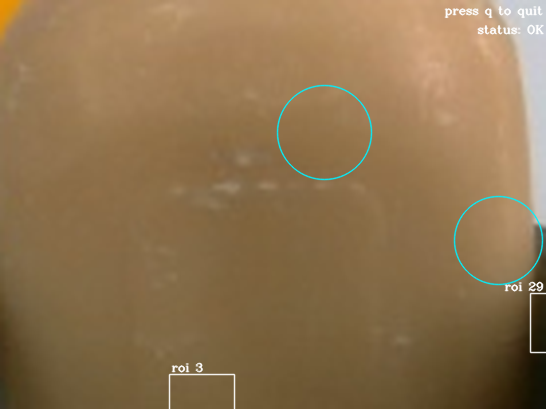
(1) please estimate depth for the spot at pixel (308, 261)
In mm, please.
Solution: 78mm
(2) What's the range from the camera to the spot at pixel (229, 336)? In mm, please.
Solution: 78mm
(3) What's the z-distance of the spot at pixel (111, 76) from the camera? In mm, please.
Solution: 74mm
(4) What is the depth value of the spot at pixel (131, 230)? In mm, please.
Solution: 76mm
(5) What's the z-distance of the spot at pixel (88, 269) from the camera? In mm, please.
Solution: 77mm
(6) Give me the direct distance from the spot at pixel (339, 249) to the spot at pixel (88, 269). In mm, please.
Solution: 23mm
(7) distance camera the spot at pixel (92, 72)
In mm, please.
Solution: 74mm
